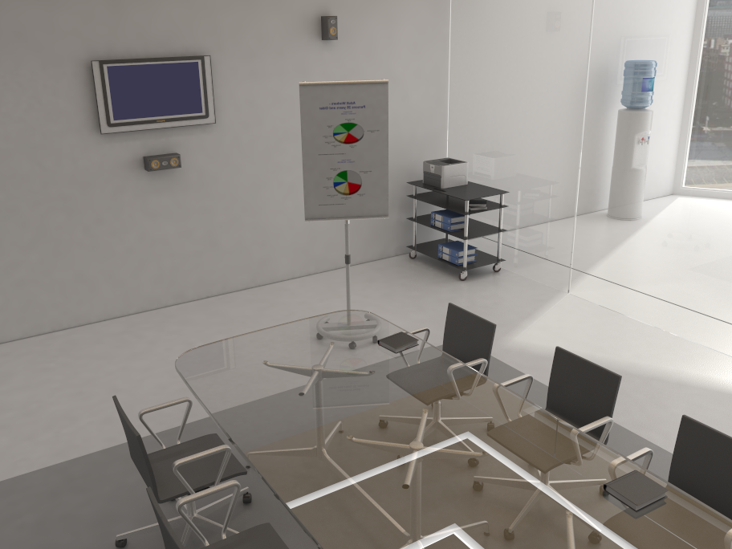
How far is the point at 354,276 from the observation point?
290 inches

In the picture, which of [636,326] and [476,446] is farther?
[636,326]

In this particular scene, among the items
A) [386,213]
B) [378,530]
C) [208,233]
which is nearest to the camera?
[378,530]

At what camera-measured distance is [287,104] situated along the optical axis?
6752 mm

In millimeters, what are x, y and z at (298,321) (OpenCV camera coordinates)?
(-423, 296, 4486)

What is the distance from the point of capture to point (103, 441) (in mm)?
4537

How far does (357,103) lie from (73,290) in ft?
9.77

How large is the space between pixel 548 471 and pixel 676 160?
3549mm

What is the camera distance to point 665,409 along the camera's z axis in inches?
190

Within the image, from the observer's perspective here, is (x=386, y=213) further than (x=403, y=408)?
Yes

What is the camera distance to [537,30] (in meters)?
6.52

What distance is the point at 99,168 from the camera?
5968 millimetres

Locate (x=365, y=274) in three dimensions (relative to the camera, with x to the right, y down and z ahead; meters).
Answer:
(-0.01, 0.00, 7.44)

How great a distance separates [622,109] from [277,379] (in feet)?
12.7

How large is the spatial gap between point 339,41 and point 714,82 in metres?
3.36

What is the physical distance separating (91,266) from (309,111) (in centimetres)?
244

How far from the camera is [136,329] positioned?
6.18 meters

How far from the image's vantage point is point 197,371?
3.87 m

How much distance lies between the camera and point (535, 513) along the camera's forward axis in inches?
108

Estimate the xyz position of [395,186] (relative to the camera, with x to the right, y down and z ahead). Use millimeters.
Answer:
(317, -954, 7716)

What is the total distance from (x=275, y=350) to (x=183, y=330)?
231 cm

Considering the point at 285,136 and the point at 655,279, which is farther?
the point at 285,136

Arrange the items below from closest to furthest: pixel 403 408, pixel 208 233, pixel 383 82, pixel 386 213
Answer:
pixel 403 408, pixel 383 82, pixel 386 213, pixel 208 233
